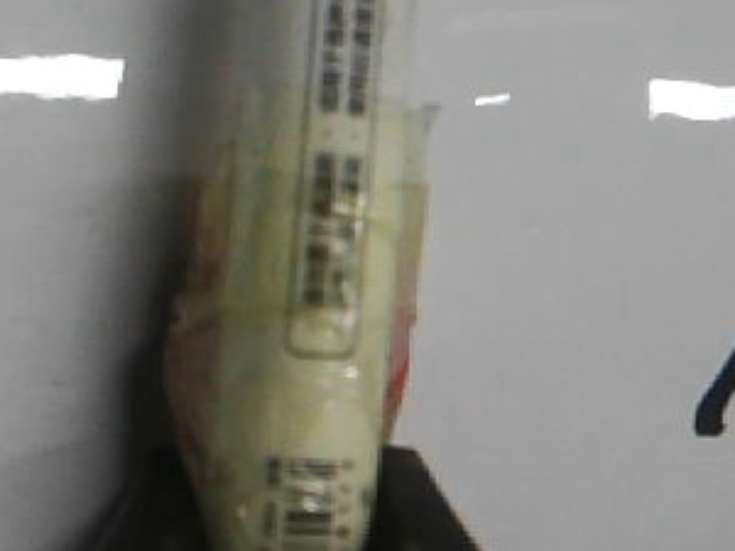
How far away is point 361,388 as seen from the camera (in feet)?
0.337

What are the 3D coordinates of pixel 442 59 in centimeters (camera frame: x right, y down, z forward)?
(0.8, -2.4, 13.6)

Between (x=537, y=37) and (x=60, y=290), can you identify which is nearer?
(x=60, y=290)

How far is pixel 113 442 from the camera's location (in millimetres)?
124

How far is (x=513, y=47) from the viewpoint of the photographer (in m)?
0.141

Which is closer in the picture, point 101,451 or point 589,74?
point 101,451

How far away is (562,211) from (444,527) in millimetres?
57

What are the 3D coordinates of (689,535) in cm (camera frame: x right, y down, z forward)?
(4.2, 3.3, 16.4)

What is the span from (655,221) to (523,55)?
0.029 m

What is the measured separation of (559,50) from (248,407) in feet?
0.216

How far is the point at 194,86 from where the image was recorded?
0.403 ft

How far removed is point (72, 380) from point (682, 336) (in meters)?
0.079

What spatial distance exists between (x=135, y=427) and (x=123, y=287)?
0.015m

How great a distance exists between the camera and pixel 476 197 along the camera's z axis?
0.463 ft

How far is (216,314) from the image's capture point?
0.104m

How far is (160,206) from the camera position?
0.123m

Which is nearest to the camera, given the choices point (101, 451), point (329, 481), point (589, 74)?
point (329, 481)

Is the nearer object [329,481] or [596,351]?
[329,481]

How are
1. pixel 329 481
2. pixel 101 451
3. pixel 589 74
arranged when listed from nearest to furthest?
pixel 329 481 → pixel 101 451 → pixel 589 74

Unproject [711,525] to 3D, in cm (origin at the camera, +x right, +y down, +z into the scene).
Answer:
(4.5, 3.3, 16.6)

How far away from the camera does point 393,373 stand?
0.391 ft

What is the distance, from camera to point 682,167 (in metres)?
0.155
